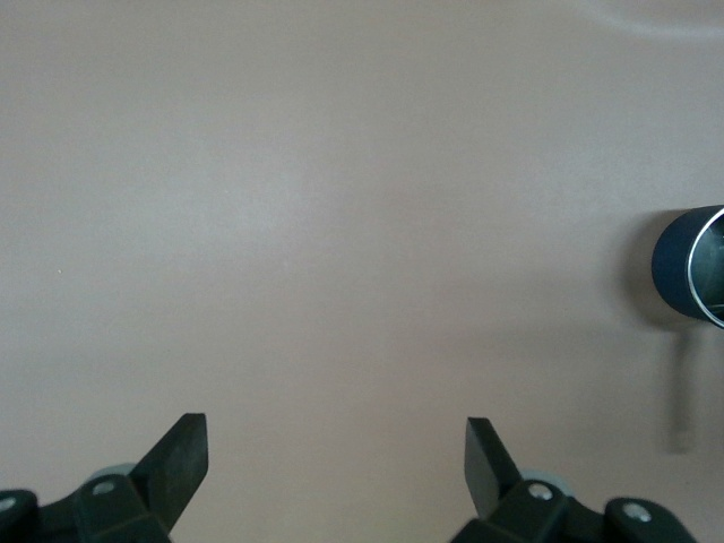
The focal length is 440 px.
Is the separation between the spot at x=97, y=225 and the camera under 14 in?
no
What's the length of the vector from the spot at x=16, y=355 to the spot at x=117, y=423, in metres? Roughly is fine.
0.19 m
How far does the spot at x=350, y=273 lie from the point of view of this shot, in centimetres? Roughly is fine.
64 cm
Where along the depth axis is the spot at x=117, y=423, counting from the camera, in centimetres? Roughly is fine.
68 cm
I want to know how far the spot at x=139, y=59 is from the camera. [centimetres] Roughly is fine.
63 cm
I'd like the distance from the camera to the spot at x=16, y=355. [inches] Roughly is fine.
27 in
